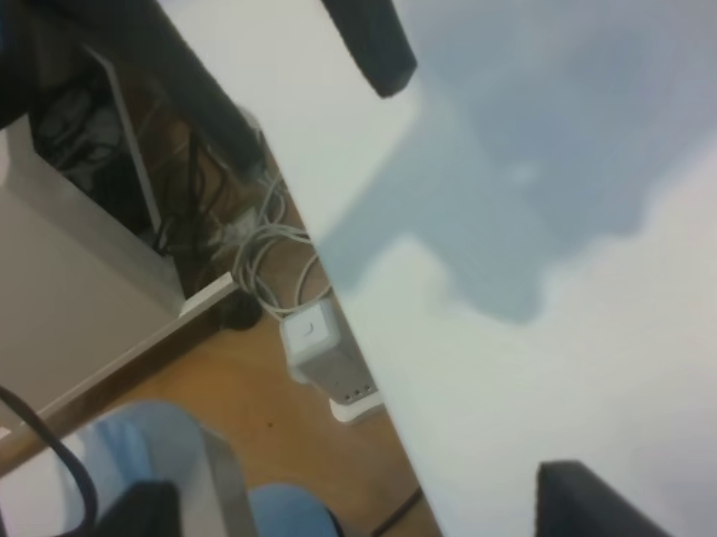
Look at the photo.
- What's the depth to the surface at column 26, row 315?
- 122.0 centimeters
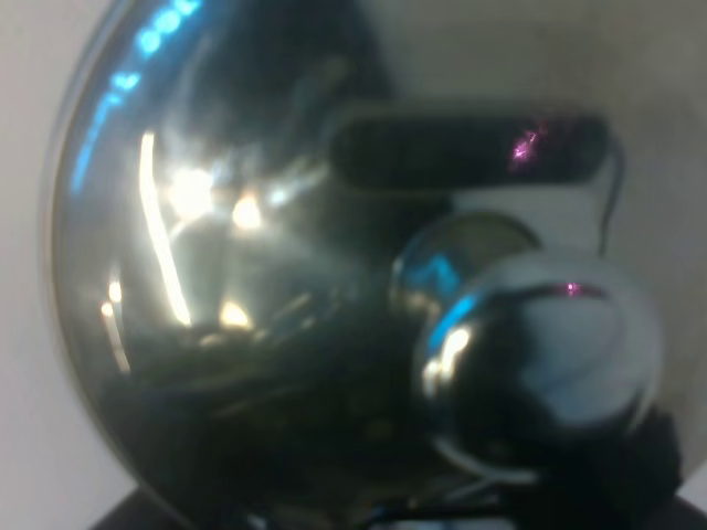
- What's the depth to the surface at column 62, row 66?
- 14.8 centimeters
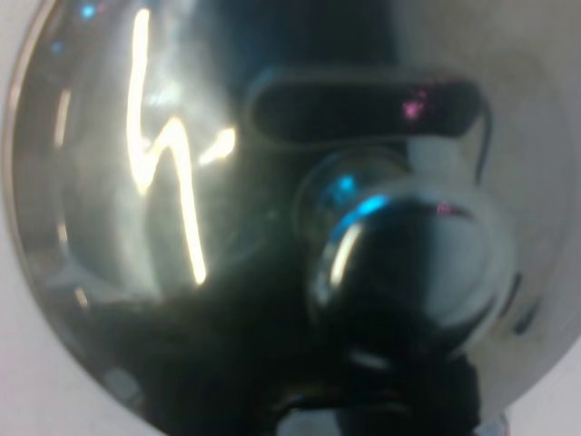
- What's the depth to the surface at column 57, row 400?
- 28.7 centimeters
